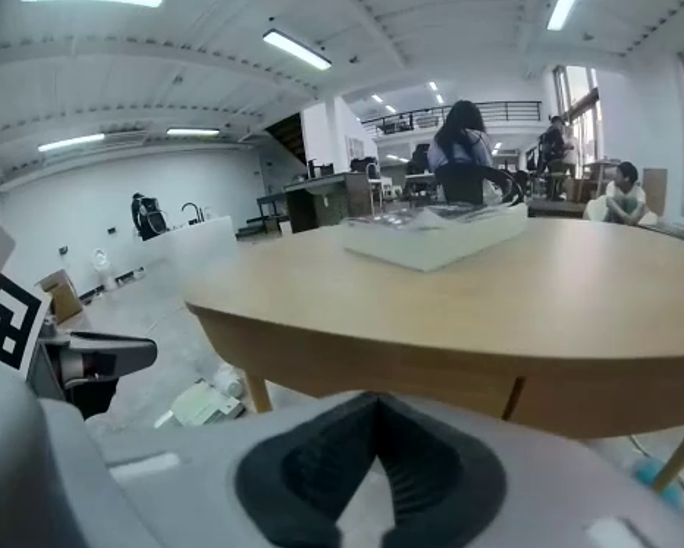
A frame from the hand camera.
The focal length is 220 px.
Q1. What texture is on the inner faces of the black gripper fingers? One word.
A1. Ridged

Q2. What's the depth to the point at pixel 427,234? A rough figure will do.
A2. 19 cm

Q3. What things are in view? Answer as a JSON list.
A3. ["wooden table", "white box", "people", "chairs", "ceiling lights", "railing", "cardboard box", "black faucet", "window", "gripper"]

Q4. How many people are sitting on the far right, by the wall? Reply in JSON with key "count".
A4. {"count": 1}

Q5. Compute the norm of the vector from the point at pixel 392,375 to the point at pixel 427,234. A rough figure will do.
A5. 13 cm

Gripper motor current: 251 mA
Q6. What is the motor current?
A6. 251 mA

